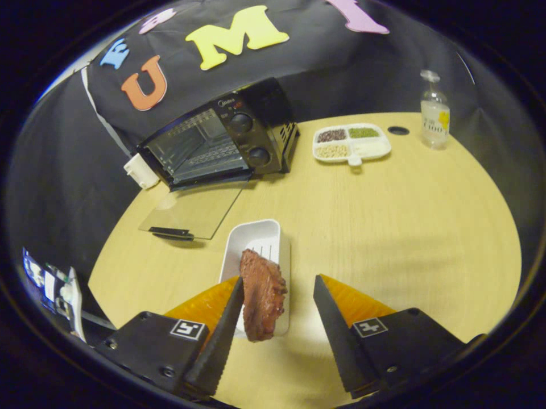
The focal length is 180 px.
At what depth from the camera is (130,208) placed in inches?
25.48

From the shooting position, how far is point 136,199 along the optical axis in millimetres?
707

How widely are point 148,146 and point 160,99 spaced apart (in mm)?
482

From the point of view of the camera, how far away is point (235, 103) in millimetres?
240

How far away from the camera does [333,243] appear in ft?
0.697

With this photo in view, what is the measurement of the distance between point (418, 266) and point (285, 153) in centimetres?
31.5

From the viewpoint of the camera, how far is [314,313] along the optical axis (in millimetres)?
153

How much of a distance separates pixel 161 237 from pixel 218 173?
201mm

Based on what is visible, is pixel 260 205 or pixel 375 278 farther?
pixel 260 205

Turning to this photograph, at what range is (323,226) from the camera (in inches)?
9.41

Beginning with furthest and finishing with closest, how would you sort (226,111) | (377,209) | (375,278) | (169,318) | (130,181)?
(130,181) > (226,111) > (377,209) > (375,278) > (169,318)

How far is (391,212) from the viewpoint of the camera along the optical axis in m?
0.212

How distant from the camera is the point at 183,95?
1.855 feet

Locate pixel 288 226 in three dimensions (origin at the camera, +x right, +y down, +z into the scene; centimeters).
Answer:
(2.2, 3.6, 26.1)

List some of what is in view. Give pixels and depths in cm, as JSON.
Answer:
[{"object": "dark handle", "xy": [171, 233], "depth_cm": 29.4}, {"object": "pale wood-grain round bench", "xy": [393, 227], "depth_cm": 19.3}, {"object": "white rectangular plastic tray", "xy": [258, 241], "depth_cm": 24.5}]

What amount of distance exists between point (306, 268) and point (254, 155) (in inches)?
8.83

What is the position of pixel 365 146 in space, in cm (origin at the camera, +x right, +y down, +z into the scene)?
(18.7, -13.6, 32.0)

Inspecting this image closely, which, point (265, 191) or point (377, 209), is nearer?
point (377, 209)
